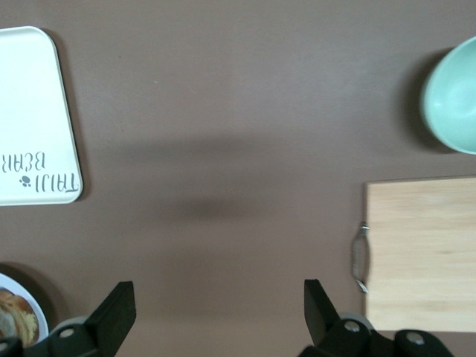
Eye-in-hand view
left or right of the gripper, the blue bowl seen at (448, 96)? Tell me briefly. Easy: right.
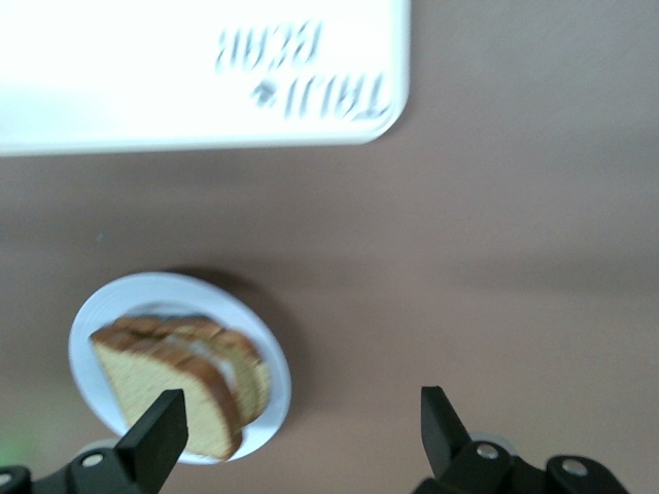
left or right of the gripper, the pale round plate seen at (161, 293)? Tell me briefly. Easy: left.
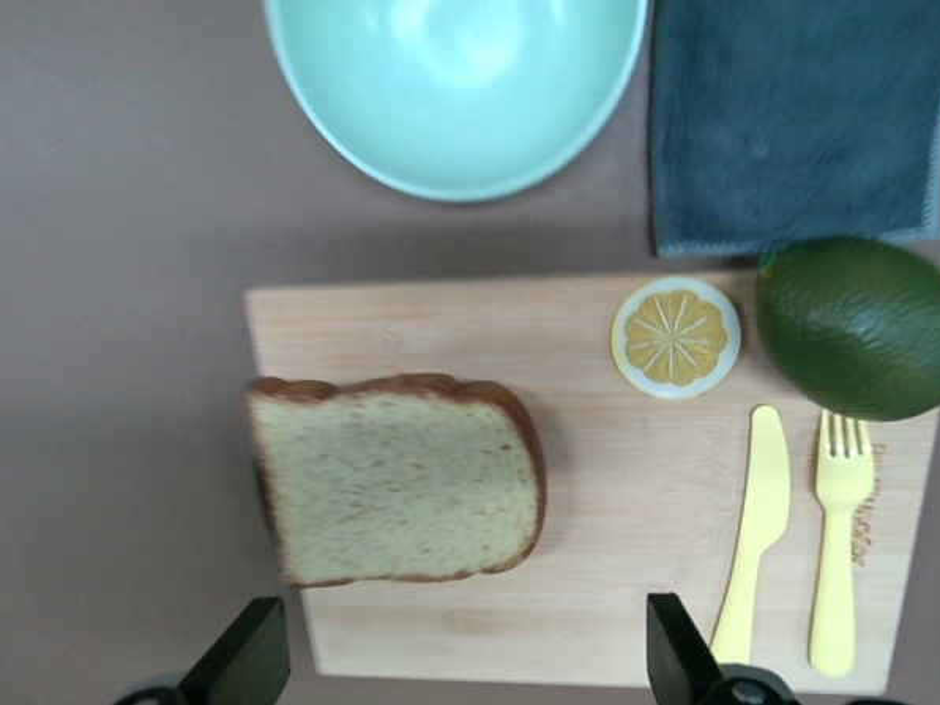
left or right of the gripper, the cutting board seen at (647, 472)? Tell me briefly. Easy: right.
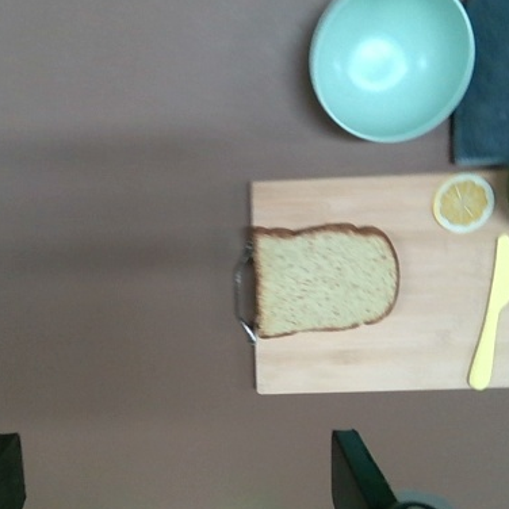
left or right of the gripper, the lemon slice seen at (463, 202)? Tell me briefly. Easy: right.
